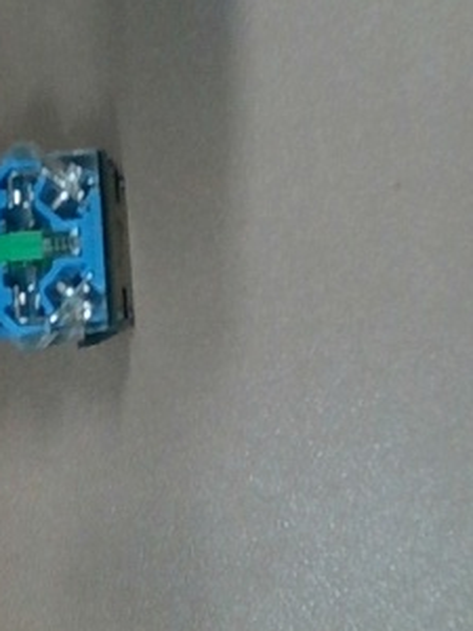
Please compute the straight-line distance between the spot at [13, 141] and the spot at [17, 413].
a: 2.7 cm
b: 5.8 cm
b
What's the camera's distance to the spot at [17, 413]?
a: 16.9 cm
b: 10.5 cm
a
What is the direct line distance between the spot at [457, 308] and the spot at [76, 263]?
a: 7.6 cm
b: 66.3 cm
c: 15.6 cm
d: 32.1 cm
a
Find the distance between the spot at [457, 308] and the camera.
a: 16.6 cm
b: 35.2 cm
a
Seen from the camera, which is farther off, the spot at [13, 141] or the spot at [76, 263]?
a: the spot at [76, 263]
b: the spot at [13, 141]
b
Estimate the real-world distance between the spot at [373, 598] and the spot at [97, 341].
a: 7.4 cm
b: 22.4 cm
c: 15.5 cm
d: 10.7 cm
a
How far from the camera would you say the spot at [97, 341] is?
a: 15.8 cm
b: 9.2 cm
a
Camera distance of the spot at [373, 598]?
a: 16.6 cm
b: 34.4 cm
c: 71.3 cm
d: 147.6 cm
a
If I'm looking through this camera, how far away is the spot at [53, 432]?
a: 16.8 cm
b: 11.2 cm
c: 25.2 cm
a
